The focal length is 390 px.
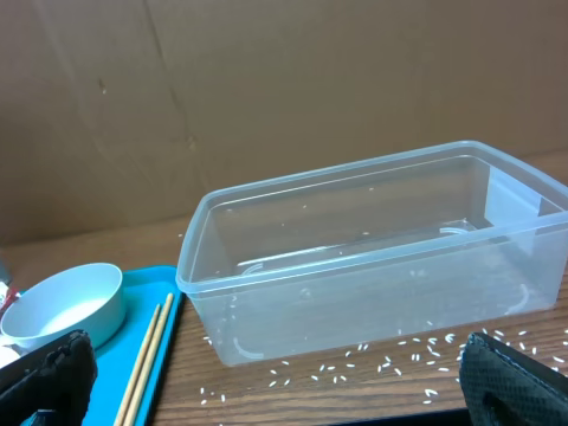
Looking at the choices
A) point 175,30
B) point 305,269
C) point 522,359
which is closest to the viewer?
point 522,359

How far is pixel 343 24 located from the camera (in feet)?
1.716

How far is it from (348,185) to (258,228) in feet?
0.384

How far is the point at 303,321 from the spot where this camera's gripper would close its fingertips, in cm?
22.1

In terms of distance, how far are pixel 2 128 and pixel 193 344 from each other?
0.490m

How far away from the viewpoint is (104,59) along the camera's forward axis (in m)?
0.541

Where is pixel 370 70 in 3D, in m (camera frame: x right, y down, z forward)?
(0.125, -0.205, 0.551)

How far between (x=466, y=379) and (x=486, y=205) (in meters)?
0.377

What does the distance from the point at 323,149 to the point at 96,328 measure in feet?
1.315

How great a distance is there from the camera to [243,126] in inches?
23.12

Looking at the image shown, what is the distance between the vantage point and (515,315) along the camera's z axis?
1.071 feet

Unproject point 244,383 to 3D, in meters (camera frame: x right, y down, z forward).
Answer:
(-0.033, 0.142, 0.318)

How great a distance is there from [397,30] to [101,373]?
0.546 m

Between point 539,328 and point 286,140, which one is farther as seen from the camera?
point 286,140

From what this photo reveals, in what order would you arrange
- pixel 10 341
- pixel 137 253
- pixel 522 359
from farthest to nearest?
pixel 137 253 → pixel 10 341 → pixel 522 359

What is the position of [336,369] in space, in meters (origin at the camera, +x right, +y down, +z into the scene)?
(0.043, 0.128, 0.313)

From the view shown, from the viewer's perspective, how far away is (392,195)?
0.452 metres

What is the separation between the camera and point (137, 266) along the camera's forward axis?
20.82 inches

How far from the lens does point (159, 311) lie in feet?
1.376

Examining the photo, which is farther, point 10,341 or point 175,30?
point 175,30

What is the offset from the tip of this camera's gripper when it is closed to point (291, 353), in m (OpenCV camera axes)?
(0.009, 0.087, 0.237)

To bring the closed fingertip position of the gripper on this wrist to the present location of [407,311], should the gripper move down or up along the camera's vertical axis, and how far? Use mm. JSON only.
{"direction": "down", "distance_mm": 45}

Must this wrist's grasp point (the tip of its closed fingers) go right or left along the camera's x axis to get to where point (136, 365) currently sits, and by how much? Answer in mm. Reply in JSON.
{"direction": "left", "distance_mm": 133}

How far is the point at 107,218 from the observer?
2.175 ft

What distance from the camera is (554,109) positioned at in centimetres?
57.8

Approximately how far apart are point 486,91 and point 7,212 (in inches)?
31.82

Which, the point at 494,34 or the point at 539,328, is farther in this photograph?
the point at 494,34
